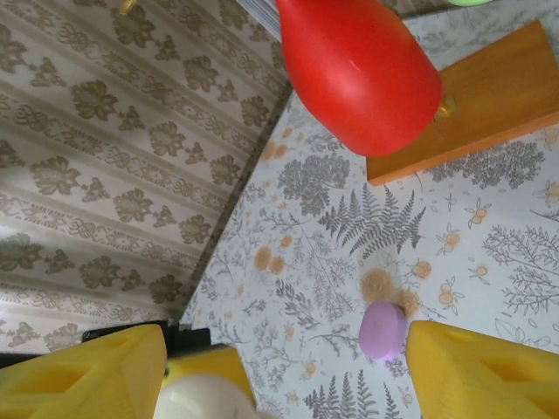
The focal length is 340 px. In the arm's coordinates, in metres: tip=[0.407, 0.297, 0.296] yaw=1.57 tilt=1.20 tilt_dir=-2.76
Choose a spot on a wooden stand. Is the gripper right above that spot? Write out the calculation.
Wooden stand: pixel (503, 87)
Where the gripper would land: (539, 399)
Offset right in the image ≈ 0.083 m (measured in the arm's xy plane; from this camera angle, the point appears left of the landing spot)
Offset up in the image ≈ 0.275 m
Image right, in the arm's axes = (cos(yaw), sin(yaw)) = (cos(1.57), sin(1.57)) = (0.001, 1.000)
Image up, in the arm's axes = (-sin(yaw), cos(yaw)) = (-1.000, 0.001)
Move = offset right × image right + offset up × image up = 0.083 × (0.001, 1.000) + 0.275 × (-1.000, 0.001) = (-0.275, 0.083) m
Target = tip + move = (0.407, 0.297) + (-0.275, 0.083) = (0.132, 0.380) m
Distance to move = √((-0.275)² + 0.083²) = 0.287 m
Lined up (within 0.02 m)? 0.287 ≥ 0.02, so no
